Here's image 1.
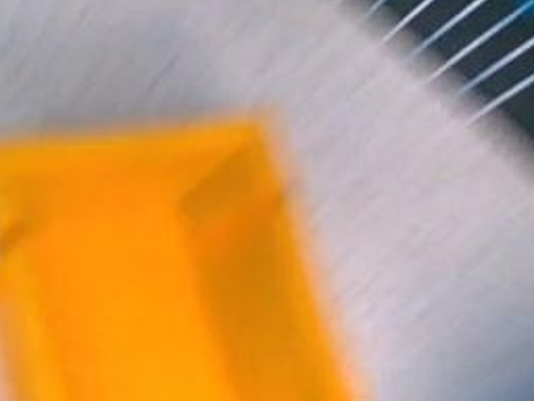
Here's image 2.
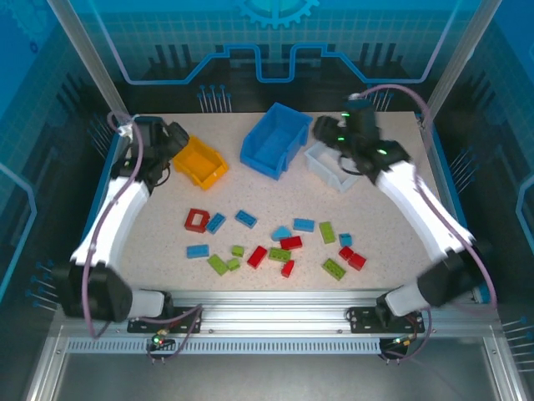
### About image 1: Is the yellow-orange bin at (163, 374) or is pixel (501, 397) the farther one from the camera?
Pixel (501, 397)

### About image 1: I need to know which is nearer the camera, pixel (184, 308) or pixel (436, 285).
Pixel (184, 308)

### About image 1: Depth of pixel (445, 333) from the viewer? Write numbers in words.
Four hundred forty-one millimetres

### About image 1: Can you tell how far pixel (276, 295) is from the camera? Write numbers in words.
Three hundred twenty-four millimetres

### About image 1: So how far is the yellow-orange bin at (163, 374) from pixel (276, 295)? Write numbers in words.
Sixty-five millimetres

